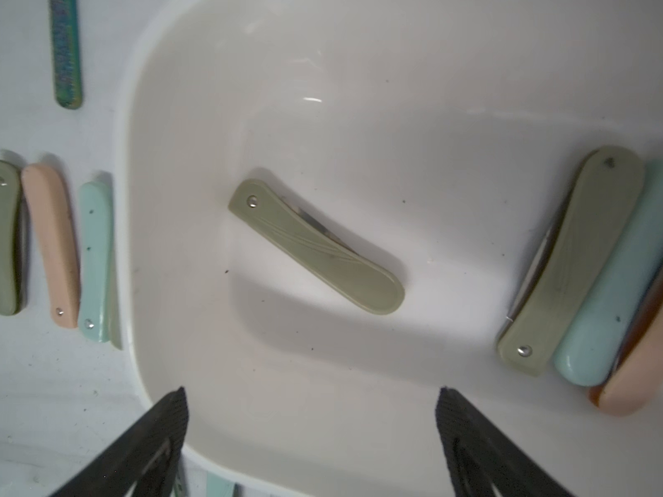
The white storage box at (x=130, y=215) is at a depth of 10 cm.
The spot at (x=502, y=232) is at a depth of 15 cm.
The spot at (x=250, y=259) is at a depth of 16 cm.
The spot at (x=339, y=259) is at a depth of 15 cm.
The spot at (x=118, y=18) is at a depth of 15 cm.
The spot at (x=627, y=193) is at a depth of 13 cm.
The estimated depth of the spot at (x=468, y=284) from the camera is 15 cm.
